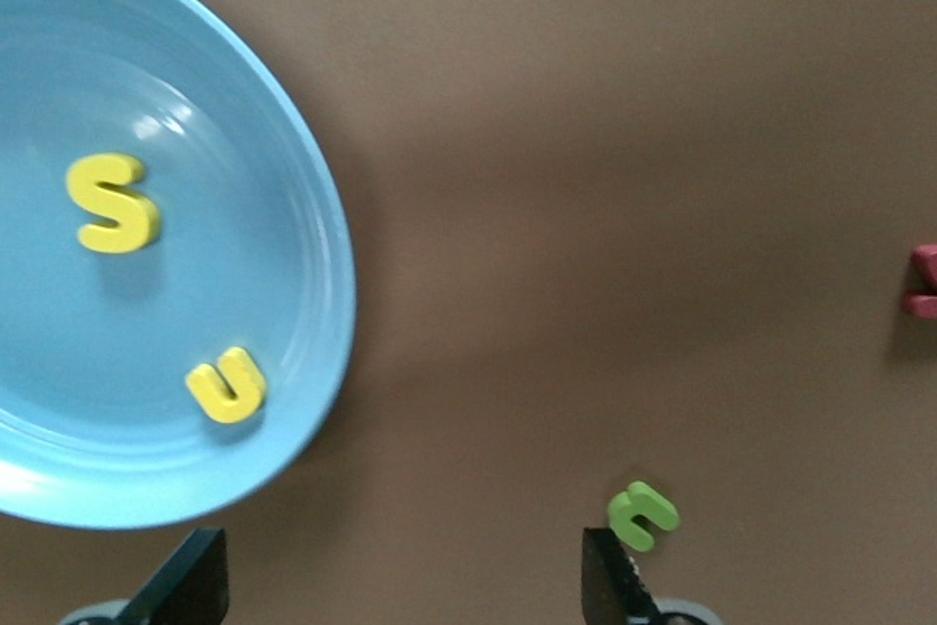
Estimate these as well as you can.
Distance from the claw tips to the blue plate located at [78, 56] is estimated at 0.173 m.
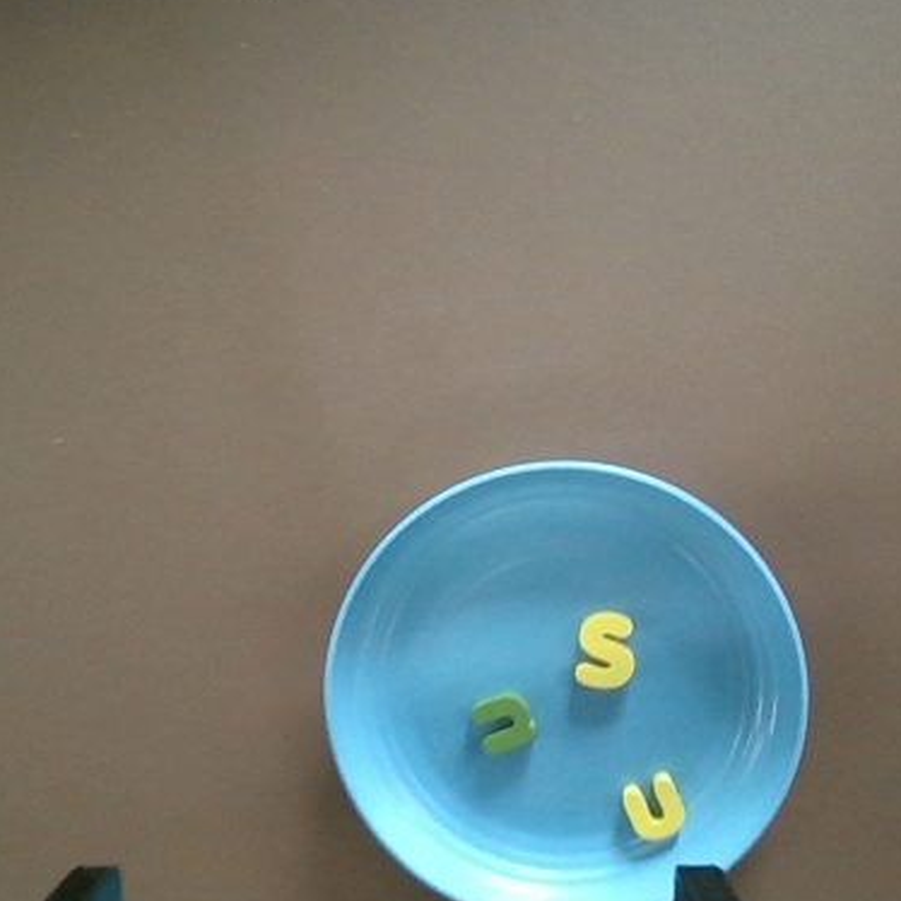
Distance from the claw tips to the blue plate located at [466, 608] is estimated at 0.236 m.
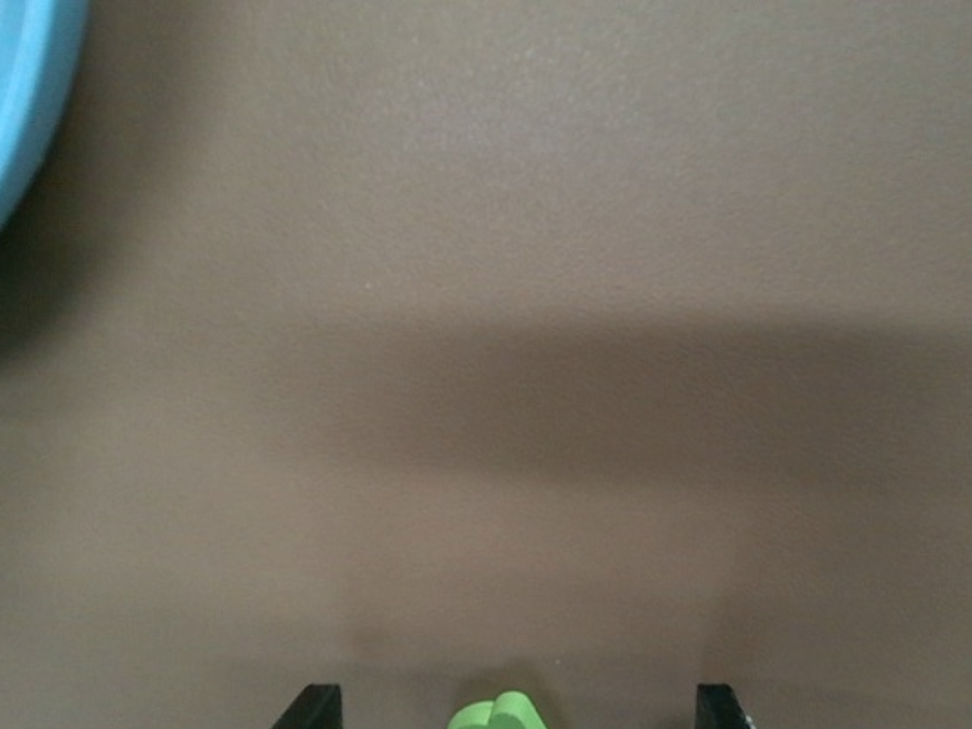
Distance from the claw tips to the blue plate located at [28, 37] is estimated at 0.151 m.
